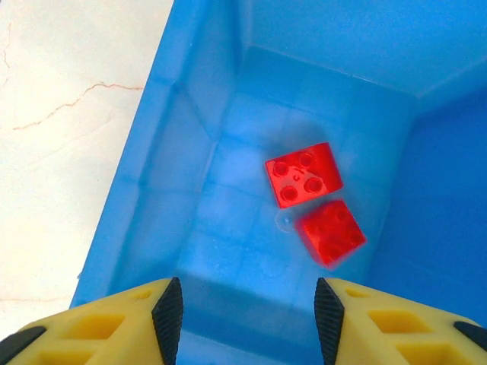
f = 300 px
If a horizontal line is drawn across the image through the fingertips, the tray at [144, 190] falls above it.
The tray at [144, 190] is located 1.9 inches from the end effector's fingertips.
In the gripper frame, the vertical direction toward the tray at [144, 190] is up.
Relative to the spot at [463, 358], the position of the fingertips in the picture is higher.
